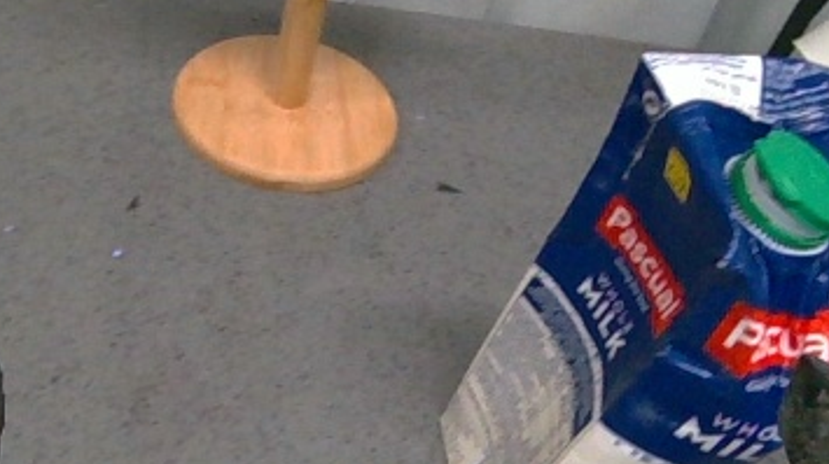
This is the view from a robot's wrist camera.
Looking at a transparency of this image from the side where it reads correctly, is the wooden mug tree to the right or left?
Answer: Left.
Were the wooden mug tree exchanged with an item placed at the very middle of the picture, in which direction, left or right, would the wooden mug tree be carried?
Answer: Right.
